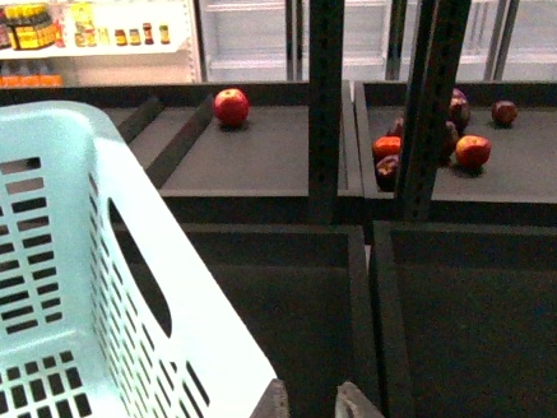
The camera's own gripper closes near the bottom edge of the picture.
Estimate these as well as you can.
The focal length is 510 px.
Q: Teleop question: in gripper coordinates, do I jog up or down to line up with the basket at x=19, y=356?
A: down
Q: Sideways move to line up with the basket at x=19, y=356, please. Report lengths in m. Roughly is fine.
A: left by 0.20 metres
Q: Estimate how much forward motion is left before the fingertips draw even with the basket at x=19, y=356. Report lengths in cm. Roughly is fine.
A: 24 centimetres
